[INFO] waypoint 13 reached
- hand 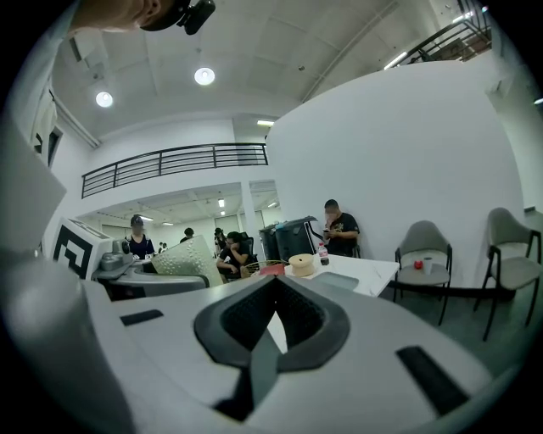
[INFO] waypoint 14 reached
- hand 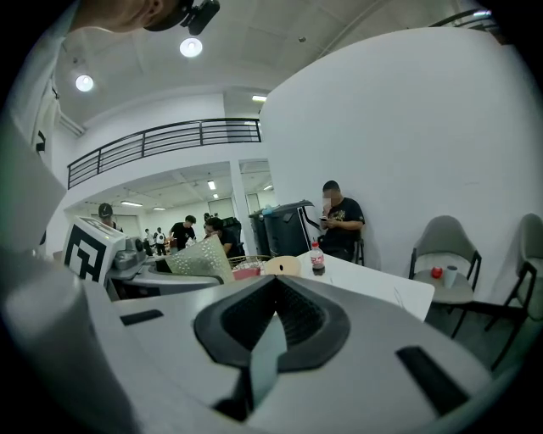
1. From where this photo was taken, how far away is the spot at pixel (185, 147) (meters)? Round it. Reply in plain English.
The camera is 2.4 m from the spot at pixel (185, 147).
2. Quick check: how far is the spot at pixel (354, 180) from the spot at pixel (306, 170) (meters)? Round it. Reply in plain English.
About 0.8 m apart.
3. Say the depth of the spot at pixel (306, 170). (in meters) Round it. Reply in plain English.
I'd estimate 1.9 m.
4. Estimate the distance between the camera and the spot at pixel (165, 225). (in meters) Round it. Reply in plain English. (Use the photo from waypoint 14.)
The spot at pixel (165, 225) sits about 5.5 m away.
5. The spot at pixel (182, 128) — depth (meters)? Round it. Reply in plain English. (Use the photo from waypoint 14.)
Maybe 2.5 m.
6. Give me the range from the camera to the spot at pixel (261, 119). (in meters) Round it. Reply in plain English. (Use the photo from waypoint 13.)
Roughly 4.1 m.
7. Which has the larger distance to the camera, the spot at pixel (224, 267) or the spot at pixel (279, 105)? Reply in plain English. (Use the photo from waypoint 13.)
The spot at pixel (279, 105), I'd say.
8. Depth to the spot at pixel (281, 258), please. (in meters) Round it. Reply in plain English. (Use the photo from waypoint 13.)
Roughly 2.0 m.
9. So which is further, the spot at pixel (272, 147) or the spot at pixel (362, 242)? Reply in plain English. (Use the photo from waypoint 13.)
The spot at pixel (272, 147) is further away.
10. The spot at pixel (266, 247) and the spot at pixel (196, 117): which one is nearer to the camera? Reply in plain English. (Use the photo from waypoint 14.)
That's the spot at pixel (266, 247).
